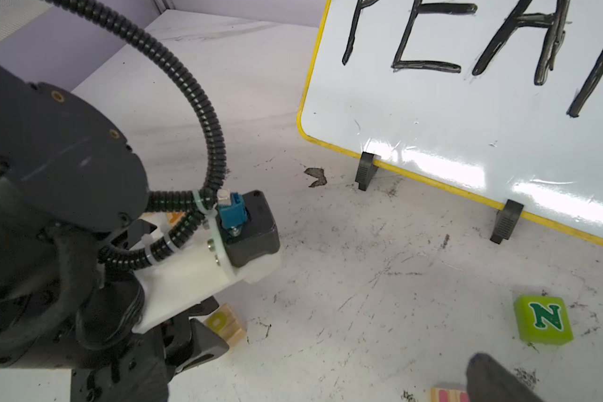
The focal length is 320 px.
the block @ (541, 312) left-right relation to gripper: right
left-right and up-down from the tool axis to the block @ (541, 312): 17.4 cm right; 9.5 cm down
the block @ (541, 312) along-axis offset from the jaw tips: 11.8 cm
